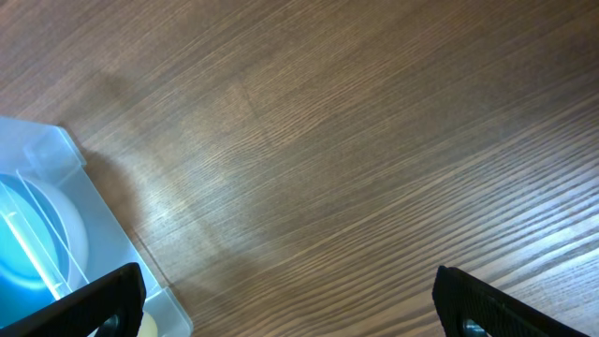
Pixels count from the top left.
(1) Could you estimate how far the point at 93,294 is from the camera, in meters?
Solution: 0.072
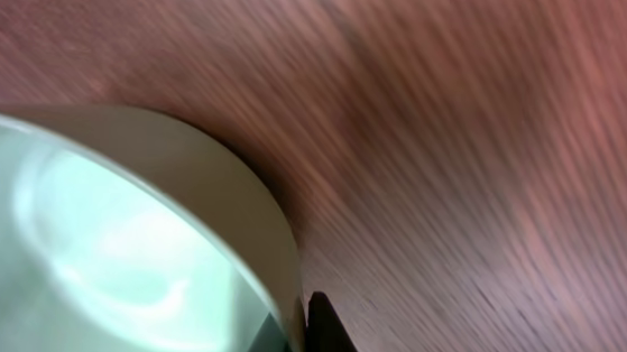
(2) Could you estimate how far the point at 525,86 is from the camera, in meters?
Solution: 0.091
